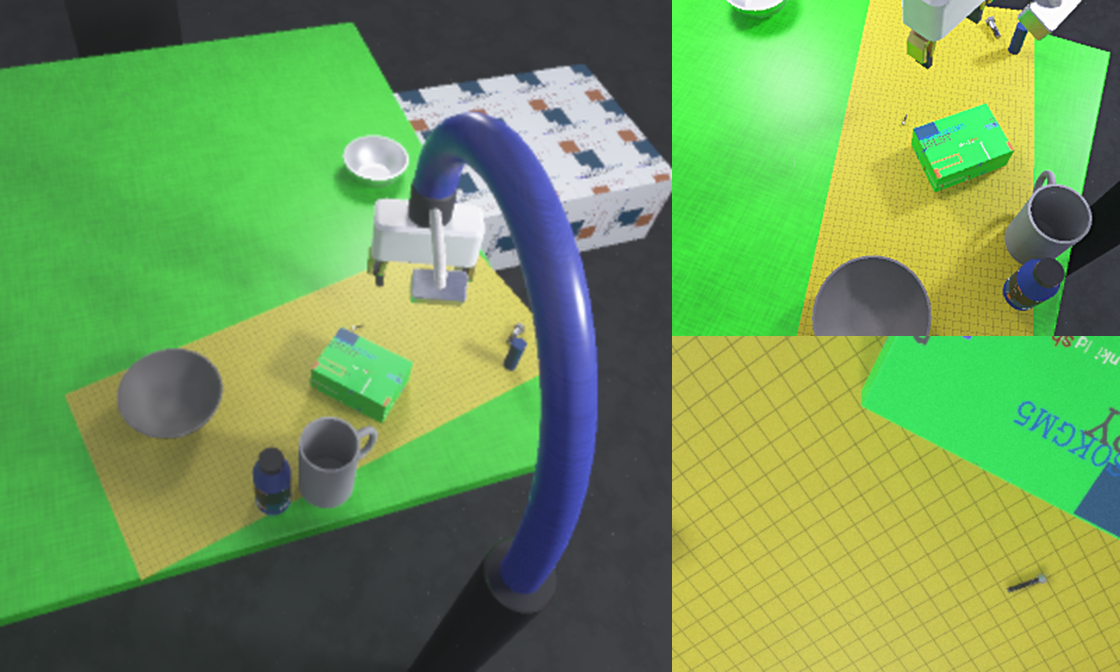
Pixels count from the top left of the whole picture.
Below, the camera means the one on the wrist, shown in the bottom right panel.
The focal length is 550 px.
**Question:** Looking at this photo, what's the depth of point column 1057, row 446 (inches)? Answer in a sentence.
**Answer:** Looking through the camera, point column 1057, row 446 is about 7.6 in away.

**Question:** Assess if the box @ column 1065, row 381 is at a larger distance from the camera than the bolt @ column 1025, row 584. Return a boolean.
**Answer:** false

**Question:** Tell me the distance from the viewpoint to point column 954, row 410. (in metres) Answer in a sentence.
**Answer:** The camera is separated from point column 954, row 410 by 0.188 m.

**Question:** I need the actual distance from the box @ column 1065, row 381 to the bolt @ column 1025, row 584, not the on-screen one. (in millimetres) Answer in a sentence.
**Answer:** The actual distance between the box @ column 1065, row 381 and the bolt @ column 1025, row 584 is close to 105 mm.

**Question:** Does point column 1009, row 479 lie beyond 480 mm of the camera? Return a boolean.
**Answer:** false

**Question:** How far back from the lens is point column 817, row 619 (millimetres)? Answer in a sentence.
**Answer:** Measured from the camera, point column 817, row 619 is 262 mm away.

